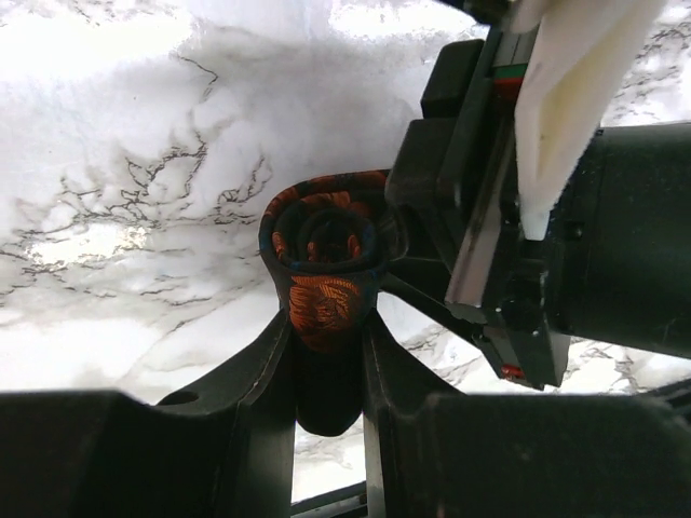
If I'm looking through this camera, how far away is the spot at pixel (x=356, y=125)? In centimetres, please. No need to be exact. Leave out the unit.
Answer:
19
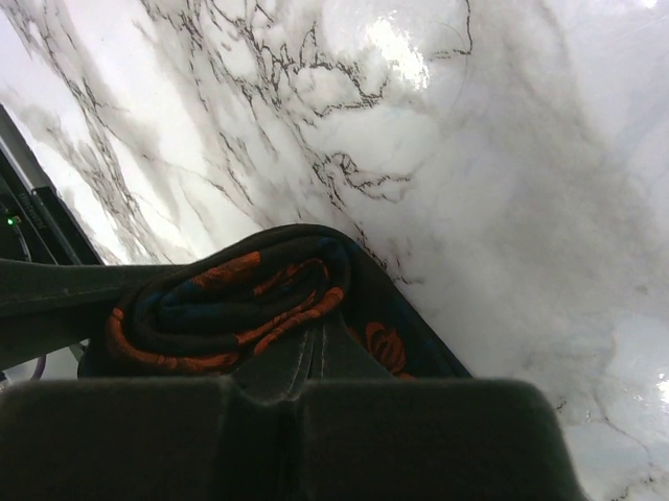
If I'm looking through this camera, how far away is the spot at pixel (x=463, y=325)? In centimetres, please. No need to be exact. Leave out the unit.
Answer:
12
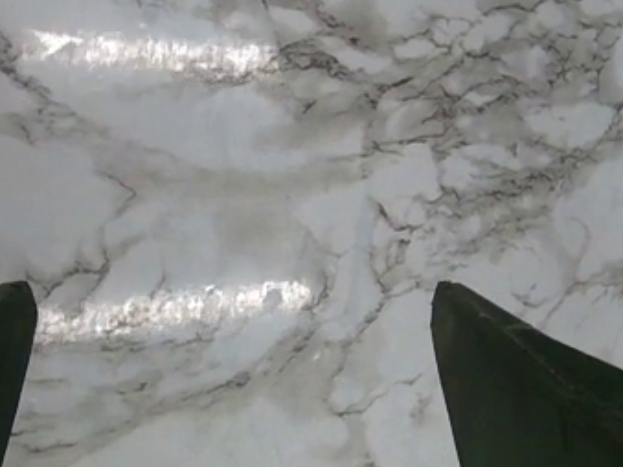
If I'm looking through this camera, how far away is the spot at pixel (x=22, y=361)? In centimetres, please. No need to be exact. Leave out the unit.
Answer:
14
